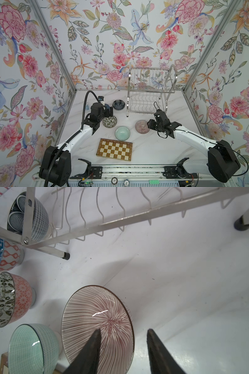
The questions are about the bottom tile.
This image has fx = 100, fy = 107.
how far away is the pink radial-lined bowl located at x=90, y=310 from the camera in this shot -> 7.0 inches.
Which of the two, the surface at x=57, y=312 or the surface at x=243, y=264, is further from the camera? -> The surface at x=57, y=312.
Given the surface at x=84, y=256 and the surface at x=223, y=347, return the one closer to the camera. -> The surface at x=223, y=347.
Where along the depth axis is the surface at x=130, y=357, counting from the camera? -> 4.9 inches.
